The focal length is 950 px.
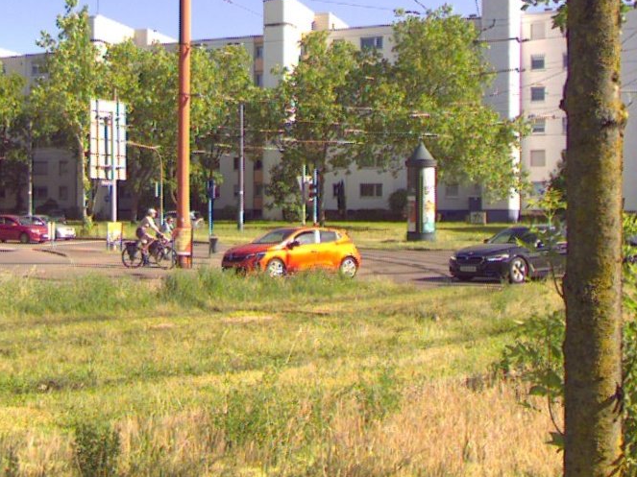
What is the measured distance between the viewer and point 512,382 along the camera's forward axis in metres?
7.00

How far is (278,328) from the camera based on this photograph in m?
11.0

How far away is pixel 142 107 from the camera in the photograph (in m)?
71.7

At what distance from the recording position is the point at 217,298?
47.4ft

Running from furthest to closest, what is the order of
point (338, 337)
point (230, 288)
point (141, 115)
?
point (141, 115)
point (230, 288)
point (338, 337)

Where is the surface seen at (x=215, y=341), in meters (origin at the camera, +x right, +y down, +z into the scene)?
(-1.06, 1.01, 9.70)

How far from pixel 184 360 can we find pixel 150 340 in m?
1.05

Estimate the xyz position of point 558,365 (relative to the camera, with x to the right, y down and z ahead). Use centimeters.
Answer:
(91, 47, 398)

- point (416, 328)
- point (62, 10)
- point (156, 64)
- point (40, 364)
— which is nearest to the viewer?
point (40, 364)

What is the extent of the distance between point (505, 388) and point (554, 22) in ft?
11.4

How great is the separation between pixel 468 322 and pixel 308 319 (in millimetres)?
1891

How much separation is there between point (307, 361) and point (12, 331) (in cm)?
326

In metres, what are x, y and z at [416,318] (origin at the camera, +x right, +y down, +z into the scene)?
(1.19, 0.97, 12.68)

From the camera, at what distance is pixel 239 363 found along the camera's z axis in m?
8.37

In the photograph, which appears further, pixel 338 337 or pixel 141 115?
pixel 141 115

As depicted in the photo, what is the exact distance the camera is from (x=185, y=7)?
3095 cm

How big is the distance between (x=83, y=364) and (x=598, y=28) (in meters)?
5.07

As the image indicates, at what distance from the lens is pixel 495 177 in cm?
7327

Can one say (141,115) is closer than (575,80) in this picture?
No

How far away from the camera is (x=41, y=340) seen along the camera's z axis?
8.76 m

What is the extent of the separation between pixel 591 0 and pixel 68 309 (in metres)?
9.35

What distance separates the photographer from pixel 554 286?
13.0 ft
